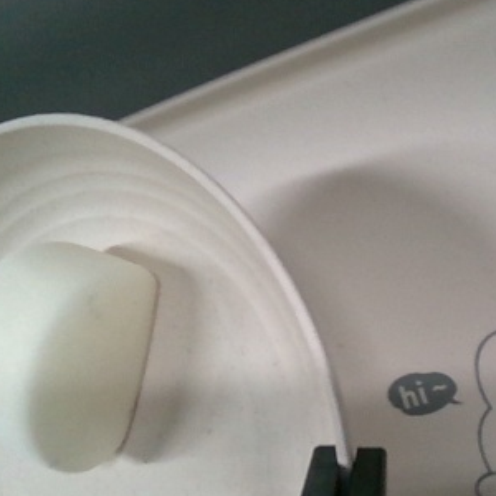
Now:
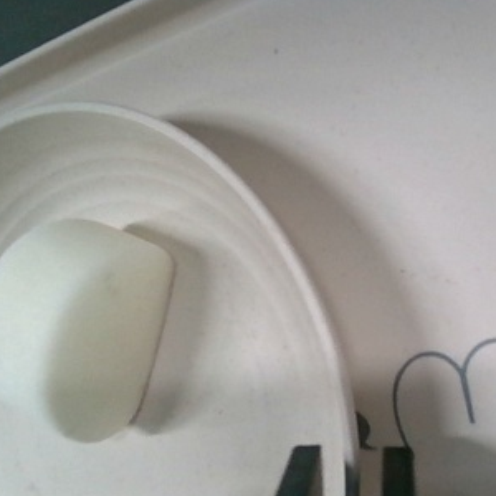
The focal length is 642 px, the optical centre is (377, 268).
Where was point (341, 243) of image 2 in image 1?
[435, 247]
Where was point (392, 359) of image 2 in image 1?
[475, 335]
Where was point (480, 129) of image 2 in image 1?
out of view
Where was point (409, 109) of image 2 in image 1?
[490, 147]
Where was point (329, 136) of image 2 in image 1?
[427, 166]
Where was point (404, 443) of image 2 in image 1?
[483, 399]
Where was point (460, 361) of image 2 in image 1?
out of view
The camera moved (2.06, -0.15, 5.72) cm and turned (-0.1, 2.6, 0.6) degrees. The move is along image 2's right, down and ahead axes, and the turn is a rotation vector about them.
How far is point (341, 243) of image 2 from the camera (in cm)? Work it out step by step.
In image 1: (435, 247)
Lens distortion: small
Corrected for the turn = (435, 247) rotated by (0.1, -2.6, -0.6) degrees = (406, 245)
Disparity in x = 406 - 341 = 65 px
Pixels from centre = 406 - 377 = 29 px
Depth = (focal length × move right - pixels from centre × move ahead) / disparity = (642 × 2.06 - 29 × 5.72) / 65 = (1322.52 - 165.88) / 65 = 1156.64 / 65 = 17.8 cm
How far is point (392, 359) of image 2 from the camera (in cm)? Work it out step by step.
In image 1: (475, 335)
Lens distortion: small
Corrected for the turn = (475, 335) rotated by (0.1, -2.6, -0.6) degrees = (446, 333)
Disparity in x = 446 - 392 = 54 px
Pixels from centre = 446 - 377 = 69 px
Depth = (focal length × move right - pixels from centre × move ahead) / disparity = (642 × 2.06 - 69 × 5.72) / 54 = (1322.52 - 394.68) / 54 = 927.84 / 54 = 17.2 cm
